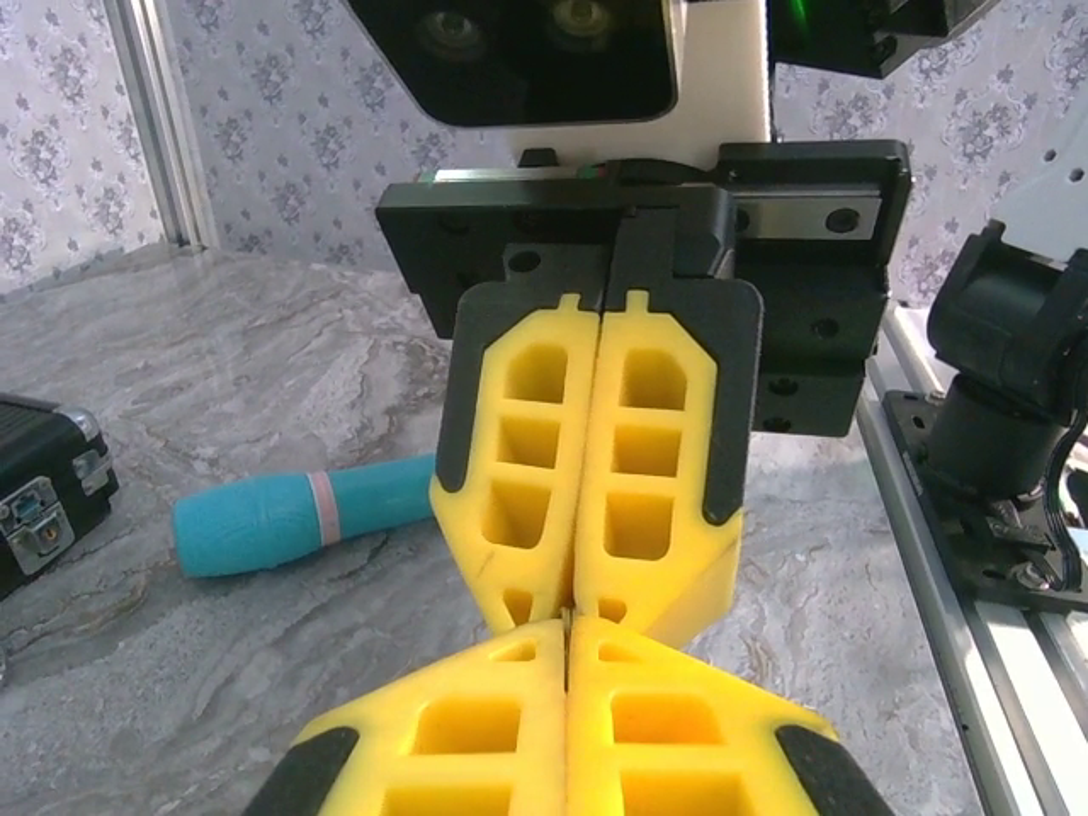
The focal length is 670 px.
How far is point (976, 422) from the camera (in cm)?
37.1
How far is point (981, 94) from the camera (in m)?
0.561
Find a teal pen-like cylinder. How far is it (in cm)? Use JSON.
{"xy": [262, 522], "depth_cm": 30.5}
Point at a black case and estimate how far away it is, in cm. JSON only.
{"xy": [58, 480], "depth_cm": 30.9}
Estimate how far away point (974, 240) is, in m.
0.346
